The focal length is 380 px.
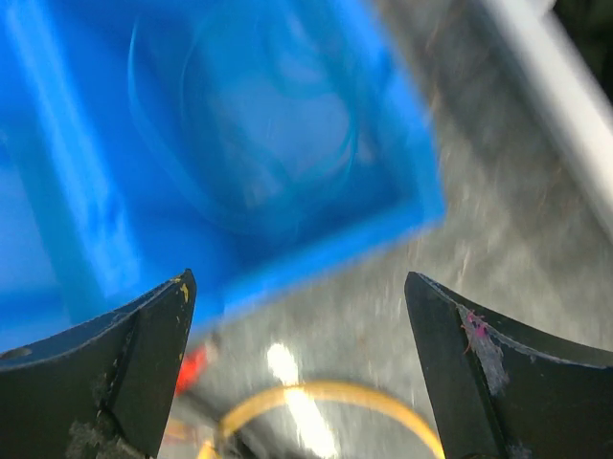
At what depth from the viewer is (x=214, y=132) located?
287mm

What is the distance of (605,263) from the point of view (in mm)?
233

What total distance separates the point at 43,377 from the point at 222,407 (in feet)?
0.789

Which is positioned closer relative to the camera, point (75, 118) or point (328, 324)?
point (75, 118)

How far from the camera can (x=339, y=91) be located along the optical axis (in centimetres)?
26.8

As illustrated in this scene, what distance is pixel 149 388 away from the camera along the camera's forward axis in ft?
0.345

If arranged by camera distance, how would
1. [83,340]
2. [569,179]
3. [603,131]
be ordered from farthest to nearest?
[569,179] → [603,131] → [83,340]

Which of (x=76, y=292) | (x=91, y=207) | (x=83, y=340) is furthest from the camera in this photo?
(x=76, y=292)

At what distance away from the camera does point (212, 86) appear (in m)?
0.289

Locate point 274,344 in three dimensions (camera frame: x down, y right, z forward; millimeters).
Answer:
(84, -22, 273)

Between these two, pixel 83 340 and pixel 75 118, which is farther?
pixel 75 118

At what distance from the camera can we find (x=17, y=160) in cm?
31.4

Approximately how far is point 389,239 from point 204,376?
0.178m

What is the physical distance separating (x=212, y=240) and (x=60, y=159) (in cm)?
10.0

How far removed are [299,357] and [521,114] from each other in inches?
8.88

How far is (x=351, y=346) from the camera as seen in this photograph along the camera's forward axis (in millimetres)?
262

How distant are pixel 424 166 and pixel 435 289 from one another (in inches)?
2.66

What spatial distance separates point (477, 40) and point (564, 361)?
0.256 metres

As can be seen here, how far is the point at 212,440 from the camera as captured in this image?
0.273m

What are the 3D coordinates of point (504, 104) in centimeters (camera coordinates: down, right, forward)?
(-8.5, 13.4, 24.9)

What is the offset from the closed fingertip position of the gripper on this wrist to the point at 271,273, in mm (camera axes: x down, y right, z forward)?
(4, -17, 69)

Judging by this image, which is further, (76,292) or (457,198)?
(76,292)

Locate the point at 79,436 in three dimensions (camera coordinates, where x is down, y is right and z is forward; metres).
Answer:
(0.041, -0.044, 0.073)

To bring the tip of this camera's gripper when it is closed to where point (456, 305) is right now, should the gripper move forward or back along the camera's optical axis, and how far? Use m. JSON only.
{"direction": "back", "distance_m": 0.044}

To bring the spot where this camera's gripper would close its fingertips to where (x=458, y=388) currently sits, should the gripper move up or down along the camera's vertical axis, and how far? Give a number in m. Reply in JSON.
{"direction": "down", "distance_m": 0.022}

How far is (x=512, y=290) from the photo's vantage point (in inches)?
9.57

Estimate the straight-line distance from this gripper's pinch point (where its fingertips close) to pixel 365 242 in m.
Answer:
0.069
